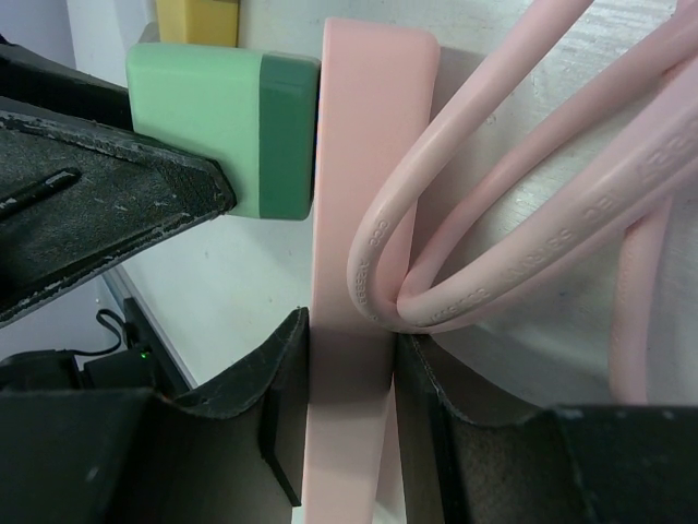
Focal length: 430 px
> Is point column 421, row 158 more than 5 centimetres from where the picture was taken? Answer yes or no.
yes
> Is point column 602, row 392 more than 20 centimetres from where the picture was taken? Answer yes or no.
no
> Is point column 144, row 151 more than 16 centimetres from where the picture was taken? Answer yes or no.
no
> Is point column 28, row 368 more than 10 centimetres from where the picture was taken? Answer yes or no.
yes
> Is point column 466, row 407 more than 10 centimetres from where the picture was taken? Answer yes or no.
no
> Is point column 344, row 236 more than 6 centimetres from where the picture was taken? Answer yes or no.
yes
> Is point column 418, row 349 in excess of 20 centimetres from the lens? Answer yes or no.
no
